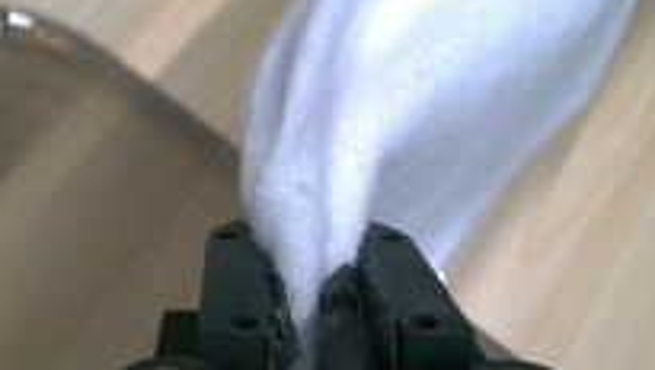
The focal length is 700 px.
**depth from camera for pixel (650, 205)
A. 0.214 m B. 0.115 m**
A.

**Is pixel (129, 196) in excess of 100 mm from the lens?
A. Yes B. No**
A.

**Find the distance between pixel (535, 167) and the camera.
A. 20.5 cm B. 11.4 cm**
A.

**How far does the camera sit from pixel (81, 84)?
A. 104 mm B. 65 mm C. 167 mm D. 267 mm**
C.

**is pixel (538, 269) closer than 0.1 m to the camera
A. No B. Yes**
A.

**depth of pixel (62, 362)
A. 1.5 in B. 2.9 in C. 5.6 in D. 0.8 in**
C.

